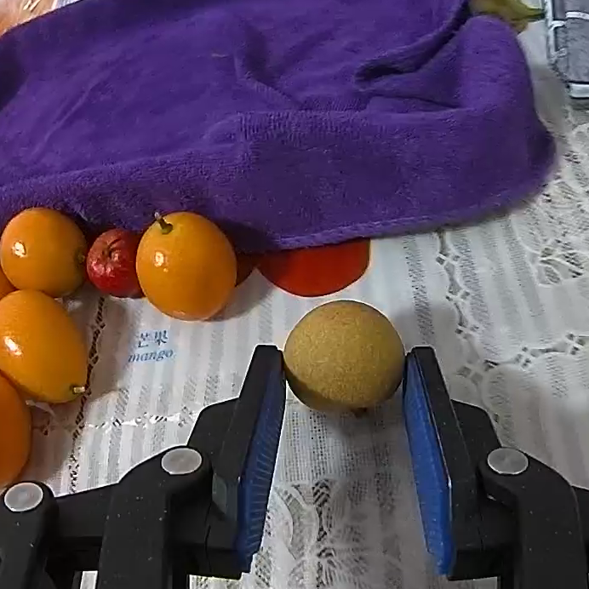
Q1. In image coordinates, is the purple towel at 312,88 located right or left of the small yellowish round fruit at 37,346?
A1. right

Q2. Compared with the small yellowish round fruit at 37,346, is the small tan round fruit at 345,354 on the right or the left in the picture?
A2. right

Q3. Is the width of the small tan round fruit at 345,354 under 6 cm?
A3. Yes.

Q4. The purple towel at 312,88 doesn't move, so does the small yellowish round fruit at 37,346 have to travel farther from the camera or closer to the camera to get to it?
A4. farther

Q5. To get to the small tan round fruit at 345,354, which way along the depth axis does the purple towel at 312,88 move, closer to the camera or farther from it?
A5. closer

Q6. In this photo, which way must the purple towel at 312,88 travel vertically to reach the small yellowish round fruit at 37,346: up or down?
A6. down

